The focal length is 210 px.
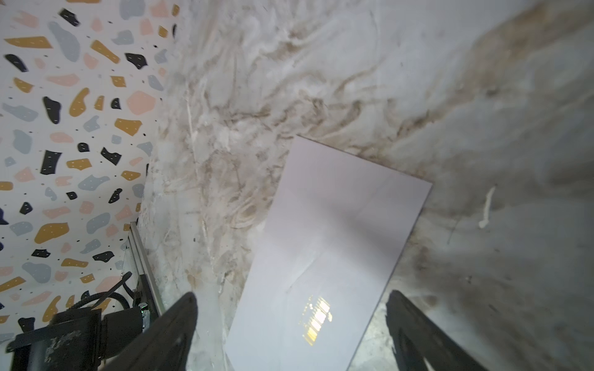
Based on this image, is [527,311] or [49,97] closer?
[527,311]

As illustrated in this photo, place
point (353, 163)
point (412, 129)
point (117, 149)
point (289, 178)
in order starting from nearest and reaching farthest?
1. point (412, 129)
2. point (353, 163)
3. point (289, 178)
4. point (117, 149)

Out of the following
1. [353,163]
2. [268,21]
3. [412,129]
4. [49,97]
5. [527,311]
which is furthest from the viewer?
[49,97]

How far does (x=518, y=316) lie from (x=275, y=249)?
148 mm

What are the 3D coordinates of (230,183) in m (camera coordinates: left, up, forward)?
(0.075, 0.000, 0.251)

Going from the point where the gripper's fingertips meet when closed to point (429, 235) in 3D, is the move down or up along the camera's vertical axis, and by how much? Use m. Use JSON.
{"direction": "up", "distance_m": 0.025}

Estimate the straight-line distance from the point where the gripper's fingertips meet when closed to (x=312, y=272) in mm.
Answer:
65

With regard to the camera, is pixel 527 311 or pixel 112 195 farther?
pixel 112 195

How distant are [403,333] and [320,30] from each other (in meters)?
0.203

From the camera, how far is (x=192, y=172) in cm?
33.2

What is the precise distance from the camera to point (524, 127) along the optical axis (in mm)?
90

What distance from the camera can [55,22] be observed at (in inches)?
16.47

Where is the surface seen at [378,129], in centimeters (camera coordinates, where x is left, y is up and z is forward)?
(-5.5, 3.3, 13.4)

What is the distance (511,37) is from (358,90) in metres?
0.074

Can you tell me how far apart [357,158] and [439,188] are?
0.049 metres

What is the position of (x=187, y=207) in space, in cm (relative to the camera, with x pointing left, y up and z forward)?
(16.7, -3.6, 33.2)

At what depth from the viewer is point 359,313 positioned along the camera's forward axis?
0.129 m

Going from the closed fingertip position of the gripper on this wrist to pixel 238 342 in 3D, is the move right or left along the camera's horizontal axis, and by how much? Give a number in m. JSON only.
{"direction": "left", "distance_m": 0.052}

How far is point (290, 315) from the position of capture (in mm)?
166

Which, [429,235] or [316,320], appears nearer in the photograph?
[429,235]

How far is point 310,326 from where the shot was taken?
0.153 meters

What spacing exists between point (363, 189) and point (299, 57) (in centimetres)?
13.0

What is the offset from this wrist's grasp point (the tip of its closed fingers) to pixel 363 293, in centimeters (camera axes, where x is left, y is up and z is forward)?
(-4.5, -1.3, 3.5)

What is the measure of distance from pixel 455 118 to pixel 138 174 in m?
0.696

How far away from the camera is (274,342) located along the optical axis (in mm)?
175

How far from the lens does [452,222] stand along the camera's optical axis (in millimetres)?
103

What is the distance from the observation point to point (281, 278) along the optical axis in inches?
6.99
